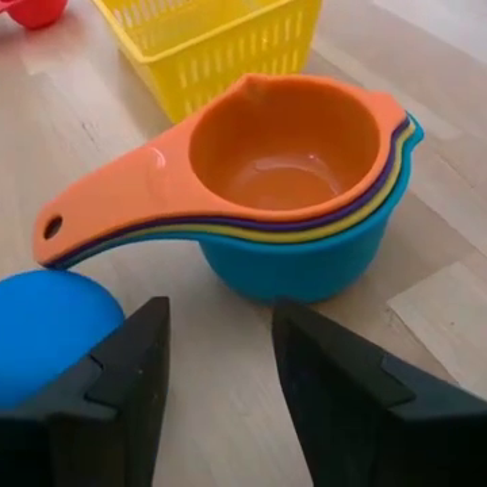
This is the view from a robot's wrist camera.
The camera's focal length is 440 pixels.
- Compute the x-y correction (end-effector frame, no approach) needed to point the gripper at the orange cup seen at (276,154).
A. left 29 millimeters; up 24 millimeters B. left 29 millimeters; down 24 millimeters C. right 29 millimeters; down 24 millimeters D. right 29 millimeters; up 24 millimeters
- D
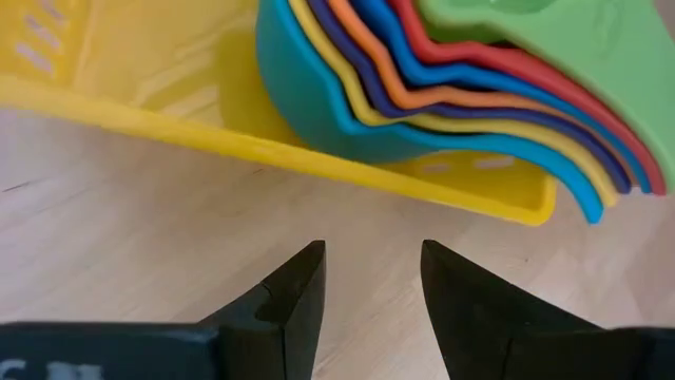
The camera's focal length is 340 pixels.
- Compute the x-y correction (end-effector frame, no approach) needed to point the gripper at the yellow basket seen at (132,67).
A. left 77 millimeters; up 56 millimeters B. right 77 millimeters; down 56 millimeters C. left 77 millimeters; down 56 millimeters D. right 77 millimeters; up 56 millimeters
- A
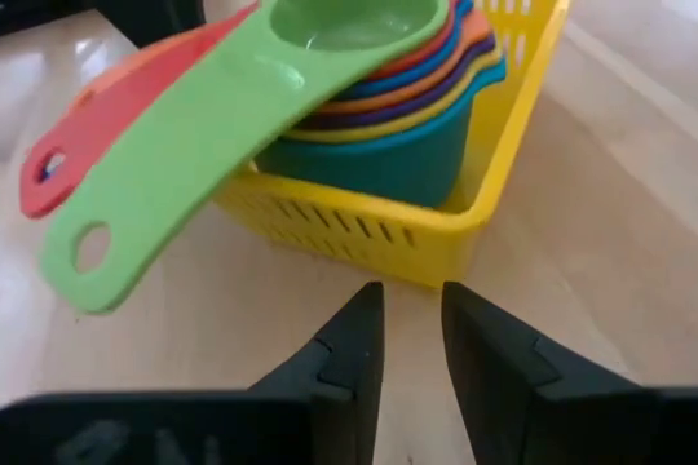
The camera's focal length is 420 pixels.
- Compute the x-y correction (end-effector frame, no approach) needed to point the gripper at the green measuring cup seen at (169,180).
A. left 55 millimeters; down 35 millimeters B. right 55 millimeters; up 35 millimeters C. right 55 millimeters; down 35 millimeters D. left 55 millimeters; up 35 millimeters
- D
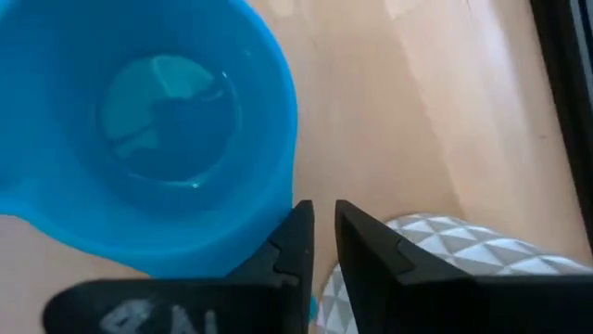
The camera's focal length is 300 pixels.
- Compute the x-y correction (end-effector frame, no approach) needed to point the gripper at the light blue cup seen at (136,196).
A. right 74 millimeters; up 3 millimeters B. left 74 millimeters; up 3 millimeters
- B
